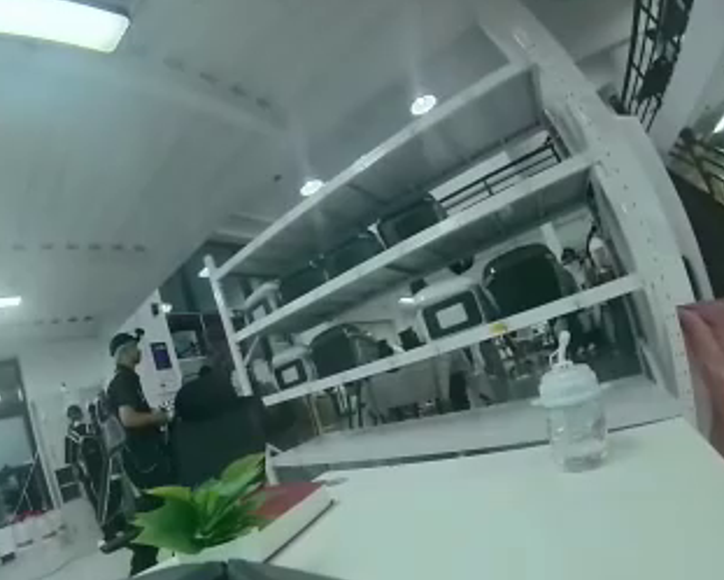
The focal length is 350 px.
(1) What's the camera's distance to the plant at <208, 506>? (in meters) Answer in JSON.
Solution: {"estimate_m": 0.291}
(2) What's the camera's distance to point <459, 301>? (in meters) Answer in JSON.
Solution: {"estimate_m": 1.553}
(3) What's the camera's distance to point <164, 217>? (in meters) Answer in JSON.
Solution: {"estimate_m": 2.920}
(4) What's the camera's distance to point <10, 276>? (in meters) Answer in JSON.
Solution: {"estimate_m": 2.249}
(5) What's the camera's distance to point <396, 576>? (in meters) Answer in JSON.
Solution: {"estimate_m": 0.317}
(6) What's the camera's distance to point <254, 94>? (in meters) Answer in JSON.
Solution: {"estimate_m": 2.242}
